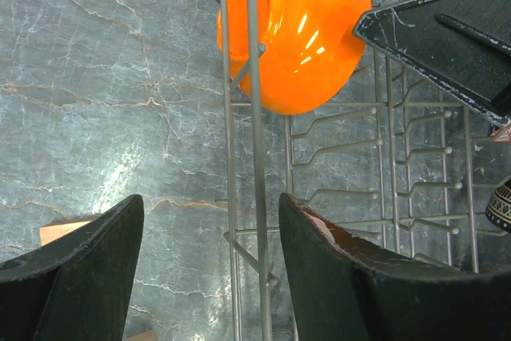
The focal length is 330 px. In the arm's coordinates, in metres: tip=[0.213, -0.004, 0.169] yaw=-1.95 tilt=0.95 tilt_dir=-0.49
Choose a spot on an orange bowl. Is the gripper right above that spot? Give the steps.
Orange bowl: pixel (311, 10)
Spot straight below the gripper: (185, 192)
Gap right in the picture ≈ 0.066 m
Gap up in the picture ≈ 0.110 m
Picture right, in the arm's axes = (cos(yaw), sin(yaw)) = (cos(-1.95), sin(-1.95)) = (-0.370, -0.929)
Picture up, in the arm's axes = (-sin(yaw), cos(yaw)) = (0.929, -0.370)
Move = gap right · picture right + gap up · picture up = 0.066 · (-0.370, -0.929) + 0.110 · (0.929, -0.370) = (0.078, -0.102) m
New position = tip + move = (0.213, -0.004) + (0.078, -0.102) = (0.291, -0.106) m
Length of the move = √(0.078² + (-0.102)²) = 0.128 m
Lined up (within 0.02 m)? 0.128 ≥ 0.02, so no
